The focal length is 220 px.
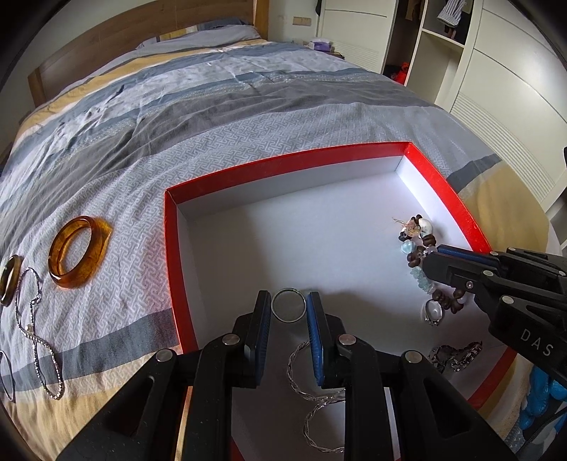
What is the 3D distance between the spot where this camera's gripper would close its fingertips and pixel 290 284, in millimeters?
9

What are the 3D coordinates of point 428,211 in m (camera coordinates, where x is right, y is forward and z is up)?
(0.126, 0.167, 0.027)

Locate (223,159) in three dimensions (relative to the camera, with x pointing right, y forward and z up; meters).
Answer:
(-0.062, 0.190, 0.077)

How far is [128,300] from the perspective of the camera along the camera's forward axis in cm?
11.4

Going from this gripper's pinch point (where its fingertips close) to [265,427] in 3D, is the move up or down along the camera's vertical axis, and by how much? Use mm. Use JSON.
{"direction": "down", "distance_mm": 67}

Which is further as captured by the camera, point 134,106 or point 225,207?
point 134,106

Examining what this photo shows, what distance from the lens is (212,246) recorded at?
139 millimetres

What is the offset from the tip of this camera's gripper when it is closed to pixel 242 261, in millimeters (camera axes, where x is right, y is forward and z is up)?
(-29, 6, 22)

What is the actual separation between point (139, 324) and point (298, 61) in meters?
0.73

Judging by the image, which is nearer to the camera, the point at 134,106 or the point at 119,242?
the point at 119,242

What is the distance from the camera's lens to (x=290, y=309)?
0.411 ft

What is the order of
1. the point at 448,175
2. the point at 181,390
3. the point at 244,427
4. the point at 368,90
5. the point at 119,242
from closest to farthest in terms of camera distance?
1. the point at 181,390
2. the point at 244,427
3. the point at 119,242
4. the point at 448,175
5. the point at 368,90

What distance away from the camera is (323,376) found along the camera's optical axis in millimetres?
65

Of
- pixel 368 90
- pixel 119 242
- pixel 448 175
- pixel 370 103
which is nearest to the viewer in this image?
pixel 119 242

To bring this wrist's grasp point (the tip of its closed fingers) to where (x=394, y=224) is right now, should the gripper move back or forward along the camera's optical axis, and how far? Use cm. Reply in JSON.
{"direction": "forward", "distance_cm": 3.0}

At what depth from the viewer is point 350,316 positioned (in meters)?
0.12

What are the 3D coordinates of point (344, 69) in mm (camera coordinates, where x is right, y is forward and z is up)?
(159, 464, 491)

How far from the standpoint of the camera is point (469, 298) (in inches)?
5.16

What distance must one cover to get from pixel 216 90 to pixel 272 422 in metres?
0.45

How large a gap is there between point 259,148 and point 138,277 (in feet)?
0.52

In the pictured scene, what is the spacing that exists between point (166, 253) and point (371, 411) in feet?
0.35

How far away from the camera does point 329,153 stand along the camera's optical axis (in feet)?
0.48

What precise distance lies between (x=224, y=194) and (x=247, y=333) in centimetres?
9.3

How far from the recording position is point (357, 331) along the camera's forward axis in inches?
4.71

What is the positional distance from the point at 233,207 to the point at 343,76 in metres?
0.49

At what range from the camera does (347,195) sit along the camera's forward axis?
17.1cm
